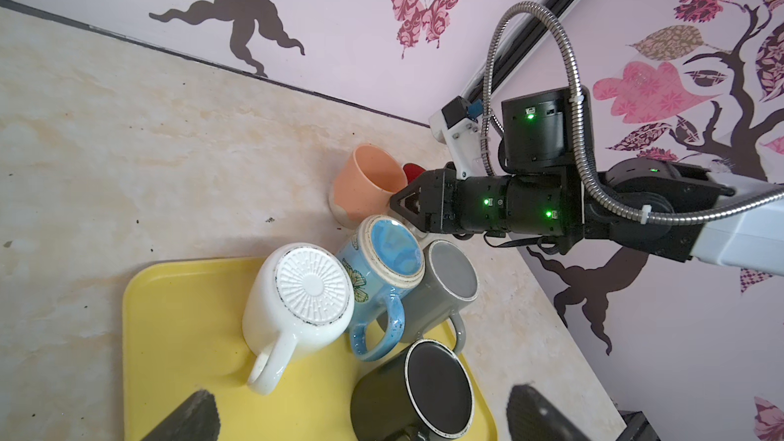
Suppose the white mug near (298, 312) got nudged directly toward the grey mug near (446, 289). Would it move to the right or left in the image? right
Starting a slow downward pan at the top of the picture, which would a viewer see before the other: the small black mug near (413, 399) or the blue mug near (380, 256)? the blue mug
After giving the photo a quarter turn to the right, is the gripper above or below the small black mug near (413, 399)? above
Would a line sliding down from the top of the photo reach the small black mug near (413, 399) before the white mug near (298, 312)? no
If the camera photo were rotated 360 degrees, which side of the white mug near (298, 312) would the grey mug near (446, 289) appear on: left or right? right
